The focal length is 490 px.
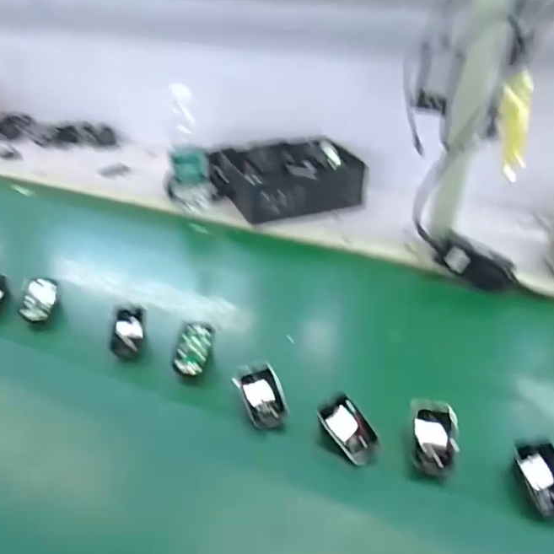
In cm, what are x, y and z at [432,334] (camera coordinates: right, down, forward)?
(30.2, 11.2, 95.9)

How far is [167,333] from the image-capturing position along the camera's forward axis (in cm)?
72.6

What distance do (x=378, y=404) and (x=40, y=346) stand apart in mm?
648

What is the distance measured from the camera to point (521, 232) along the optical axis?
42.17 inches

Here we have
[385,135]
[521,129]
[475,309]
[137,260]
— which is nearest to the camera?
[521,129]

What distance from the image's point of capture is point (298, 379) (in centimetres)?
110.4

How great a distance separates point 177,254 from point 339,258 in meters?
0.347

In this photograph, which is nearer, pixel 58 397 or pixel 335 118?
pixel 58 397

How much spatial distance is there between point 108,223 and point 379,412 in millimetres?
690

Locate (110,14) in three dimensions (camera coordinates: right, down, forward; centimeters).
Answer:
(-48.7, -76.6, 144.4)

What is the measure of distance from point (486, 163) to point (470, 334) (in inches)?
17.25

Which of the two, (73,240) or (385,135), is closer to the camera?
(73,240)

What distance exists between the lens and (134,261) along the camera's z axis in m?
1.041

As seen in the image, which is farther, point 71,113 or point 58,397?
point 71,113

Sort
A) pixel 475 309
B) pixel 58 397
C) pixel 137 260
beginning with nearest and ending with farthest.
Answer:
pixel 58 397, pixel 475 309, pixel 137 260

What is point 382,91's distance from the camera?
4.501 ft

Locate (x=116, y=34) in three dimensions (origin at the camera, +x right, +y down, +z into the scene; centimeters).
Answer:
(-47.8, -72.4, 147.5)

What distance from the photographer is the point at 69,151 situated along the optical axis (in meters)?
1.261

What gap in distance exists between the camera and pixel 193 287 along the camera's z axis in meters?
1.075

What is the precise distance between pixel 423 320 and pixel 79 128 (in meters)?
1.001

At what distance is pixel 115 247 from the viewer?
41.09 inches

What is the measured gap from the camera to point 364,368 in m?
1.041

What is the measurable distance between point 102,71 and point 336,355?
1148 millimetres
